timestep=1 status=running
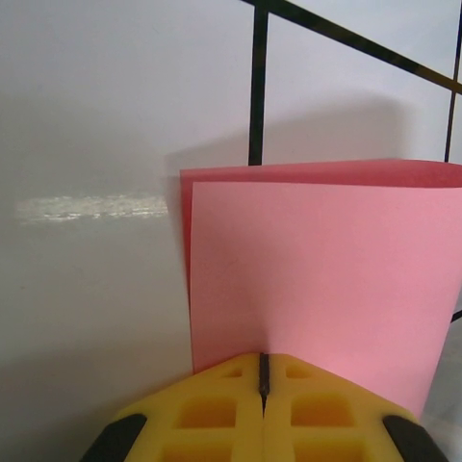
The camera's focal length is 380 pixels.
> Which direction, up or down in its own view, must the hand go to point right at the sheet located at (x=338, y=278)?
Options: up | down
up
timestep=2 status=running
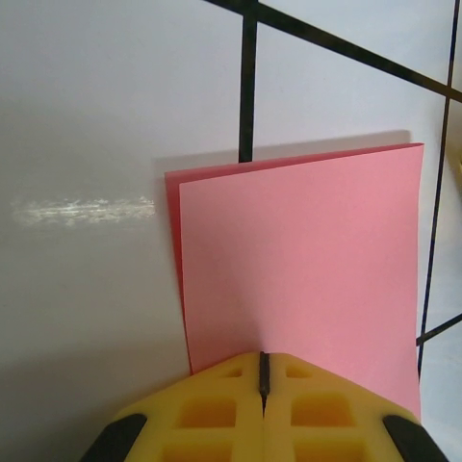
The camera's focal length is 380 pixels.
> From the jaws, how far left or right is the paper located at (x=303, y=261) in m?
right by 0.01 m
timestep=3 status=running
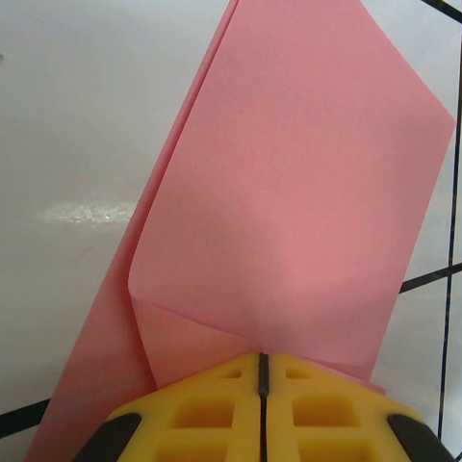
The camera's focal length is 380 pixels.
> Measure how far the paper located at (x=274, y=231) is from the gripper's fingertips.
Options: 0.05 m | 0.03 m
0.03 m
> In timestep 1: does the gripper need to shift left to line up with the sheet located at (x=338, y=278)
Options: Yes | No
No
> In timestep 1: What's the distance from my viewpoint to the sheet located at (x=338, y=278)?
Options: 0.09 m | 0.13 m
0.09 m
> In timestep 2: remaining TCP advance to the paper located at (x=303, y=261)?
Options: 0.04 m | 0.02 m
0.02 m
